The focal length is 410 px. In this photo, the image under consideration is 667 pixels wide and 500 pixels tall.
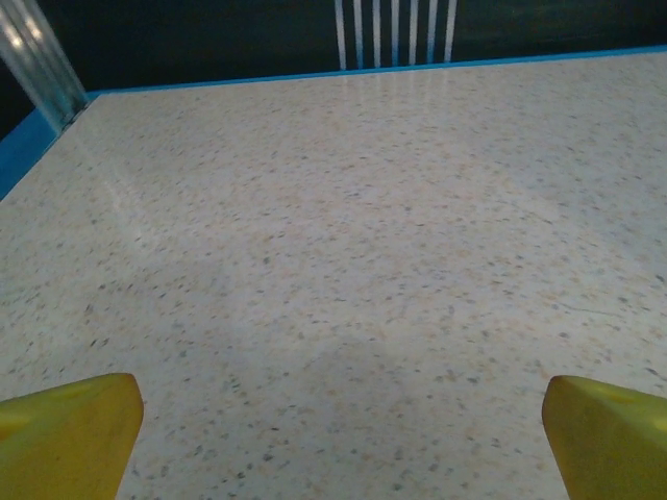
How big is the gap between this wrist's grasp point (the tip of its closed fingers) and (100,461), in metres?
0.050

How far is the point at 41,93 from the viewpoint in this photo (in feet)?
1.425

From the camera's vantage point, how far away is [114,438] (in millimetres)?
84

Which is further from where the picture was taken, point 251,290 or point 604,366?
point 251,290

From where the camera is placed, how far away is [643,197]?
24.9 cm

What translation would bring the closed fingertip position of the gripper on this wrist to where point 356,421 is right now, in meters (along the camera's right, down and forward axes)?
(0.009, 0.040, 0.081)

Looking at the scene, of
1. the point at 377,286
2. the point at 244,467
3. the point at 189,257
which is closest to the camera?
the point at 244,467

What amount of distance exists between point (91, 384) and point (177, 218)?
0.693ft

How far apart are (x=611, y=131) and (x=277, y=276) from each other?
269mm

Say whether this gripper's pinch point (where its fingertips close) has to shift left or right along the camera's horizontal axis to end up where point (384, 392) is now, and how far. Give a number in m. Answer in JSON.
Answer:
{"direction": "right", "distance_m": 0.021}

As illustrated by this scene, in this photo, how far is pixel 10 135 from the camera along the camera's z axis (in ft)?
1.340

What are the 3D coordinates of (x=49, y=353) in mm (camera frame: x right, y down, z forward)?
(-151, 55, 213)

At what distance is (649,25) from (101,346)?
56.0cm

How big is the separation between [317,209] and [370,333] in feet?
0.333

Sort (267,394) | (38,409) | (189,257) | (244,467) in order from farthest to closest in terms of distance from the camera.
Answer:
(189,257) → (267,394) → (244,467) → (38,409)

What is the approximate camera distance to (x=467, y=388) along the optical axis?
7.05 inches

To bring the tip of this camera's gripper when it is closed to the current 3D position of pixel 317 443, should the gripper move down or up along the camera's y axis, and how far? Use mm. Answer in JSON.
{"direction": "down", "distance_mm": 47}

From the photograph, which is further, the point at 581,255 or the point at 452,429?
the point at 581,255

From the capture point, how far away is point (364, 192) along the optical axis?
280 millimetres

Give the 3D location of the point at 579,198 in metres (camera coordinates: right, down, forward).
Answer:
(0.156, -0.032, 0.254)

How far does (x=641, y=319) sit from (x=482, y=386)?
0.088m

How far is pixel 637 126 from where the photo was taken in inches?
11.89

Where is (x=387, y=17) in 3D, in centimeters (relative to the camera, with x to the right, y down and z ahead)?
(5.4, -23.5, 40.8)

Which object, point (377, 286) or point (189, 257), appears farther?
point (189, 257)

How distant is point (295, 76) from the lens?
422 mm

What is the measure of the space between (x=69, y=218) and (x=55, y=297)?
3.09 inches

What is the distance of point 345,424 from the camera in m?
0.173
